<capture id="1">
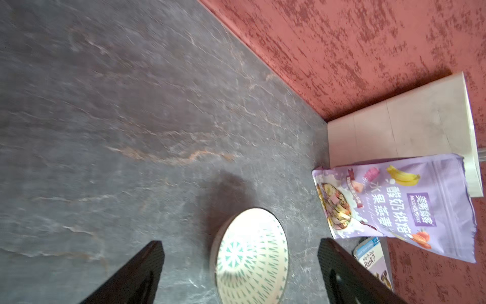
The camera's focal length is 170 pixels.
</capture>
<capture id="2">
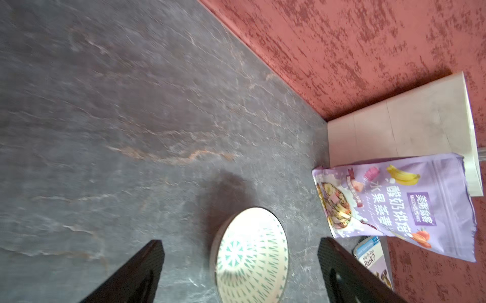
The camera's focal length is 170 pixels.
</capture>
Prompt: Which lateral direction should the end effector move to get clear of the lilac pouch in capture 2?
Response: left

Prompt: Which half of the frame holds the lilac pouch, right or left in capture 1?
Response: right

